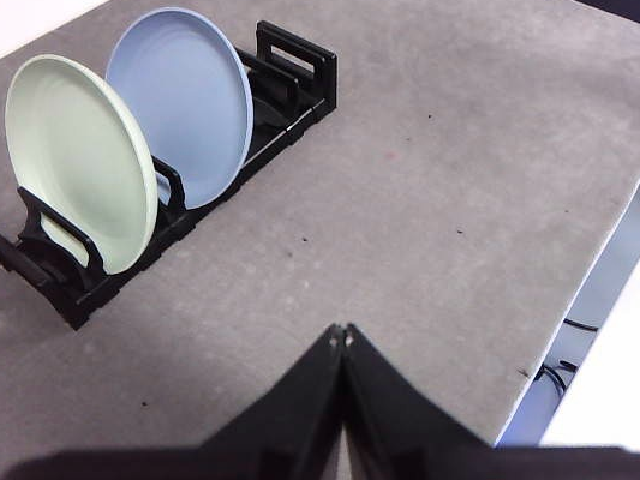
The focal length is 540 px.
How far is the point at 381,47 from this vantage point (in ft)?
2.517

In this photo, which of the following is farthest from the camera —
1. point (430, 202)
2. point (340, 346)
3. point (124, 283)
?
point (430, 202)

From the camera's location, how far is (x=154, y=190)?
462 mm

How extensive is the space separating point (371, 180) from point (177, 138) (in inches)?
8.46

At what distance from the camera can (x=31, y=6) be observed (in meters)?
0.758

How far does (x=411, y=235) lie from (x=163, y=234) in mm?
253

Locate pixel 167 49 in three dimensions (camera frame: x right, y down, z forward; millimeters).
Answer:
(-150, -188, 543)

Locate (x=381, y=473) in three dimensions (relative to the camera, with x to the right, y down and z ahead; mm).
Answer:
(9, 34, 80)

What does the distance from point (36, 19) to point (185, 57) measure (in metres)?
0.370

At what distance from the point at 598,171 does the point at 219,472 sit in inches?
26.11

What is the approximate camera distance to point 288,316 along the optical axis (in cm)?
51.6

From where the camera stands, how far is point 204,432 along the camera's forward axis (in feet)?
1.492

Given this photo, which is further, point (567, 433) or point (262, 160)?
point (262, 160)

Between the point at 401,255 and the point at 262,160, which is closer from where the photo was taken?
the point at 401,255

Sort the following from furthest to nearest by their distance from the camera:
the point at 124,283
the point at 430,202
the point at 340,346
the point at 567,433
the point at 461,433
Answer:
the point at 430,202 → the point at 124,283 → the point at 567,433 → the point at 340,346 → the point at 461,433

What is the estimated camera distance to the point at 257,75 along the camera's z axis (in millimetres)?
684

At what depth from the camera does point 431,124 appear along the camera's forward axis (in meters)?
0.672

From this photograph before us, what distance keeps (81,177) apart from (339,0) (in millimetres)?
510

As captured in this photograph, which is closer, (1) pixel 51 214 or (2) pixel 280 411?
(2) pixel 280 411

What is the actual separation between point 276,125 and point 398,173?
154 mm

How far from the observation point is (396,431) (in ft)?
0.270

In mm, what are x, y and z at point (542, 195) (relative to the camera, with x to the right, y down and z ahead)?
(248, -50, 600)

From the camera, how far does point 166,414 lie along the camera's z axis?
0.465 metres
